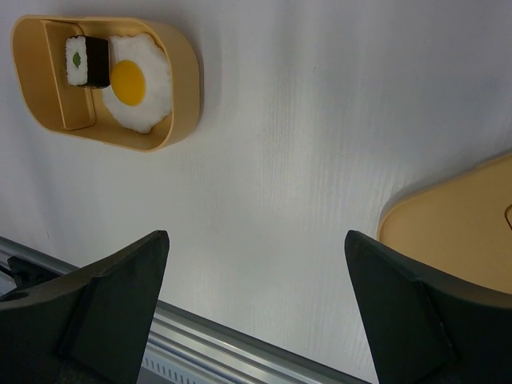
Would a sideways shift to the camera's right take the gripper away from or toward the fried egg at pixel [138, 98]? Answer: away from
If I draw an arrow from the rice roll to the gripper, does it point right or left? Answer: right
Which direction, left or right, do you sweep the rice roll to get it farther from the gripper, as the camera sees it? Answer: left
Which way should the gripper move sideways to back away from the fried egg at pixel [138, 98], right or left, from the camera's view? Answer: right
